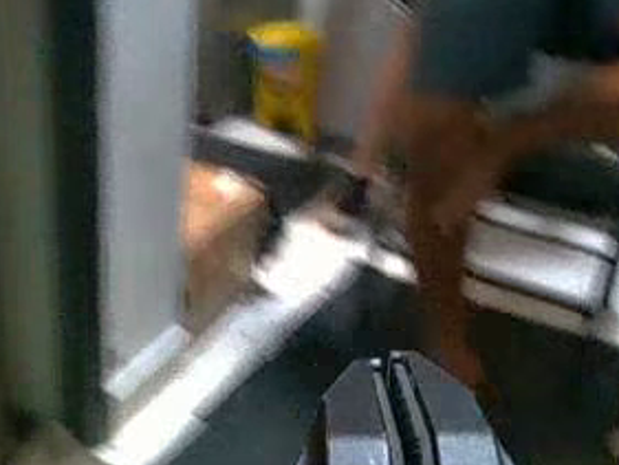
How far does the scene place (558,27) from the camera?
115.2cm

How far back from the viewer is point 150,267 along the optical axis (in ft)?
4.003

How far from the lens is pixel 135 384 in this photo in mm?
1231

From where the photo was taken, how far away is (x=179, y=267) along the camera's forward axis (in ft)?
4.309

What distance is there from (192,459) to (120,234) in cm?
32.3

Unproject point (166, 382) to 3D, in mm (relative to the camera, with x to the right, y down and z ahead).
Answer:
(-211, 222, 1318)

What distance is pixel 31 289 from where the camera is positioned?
3.581 ft

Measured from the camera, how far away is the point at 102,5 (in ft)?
3.254

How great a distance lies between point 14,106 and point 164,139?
0.768ft

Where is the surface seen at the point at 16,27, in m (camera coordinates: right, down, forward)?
(-0.313, -0.219, 0.963)

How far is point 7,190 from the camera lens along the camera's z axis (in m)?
0.993

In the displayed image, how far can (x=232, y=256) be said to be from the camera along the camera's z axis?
4.863 feet

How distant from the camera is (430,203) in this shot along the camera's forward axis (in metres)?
1.224

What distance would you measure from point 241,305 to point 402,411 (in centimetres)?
146.6

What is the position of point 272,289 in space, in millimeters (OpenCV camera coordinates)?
(-65, 103, 1606)

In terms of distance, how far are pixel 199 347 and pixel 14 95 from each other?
57.0 centimetres

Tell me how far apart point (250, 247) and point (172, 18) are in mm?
505

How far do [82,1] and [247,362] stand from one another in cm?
65.2
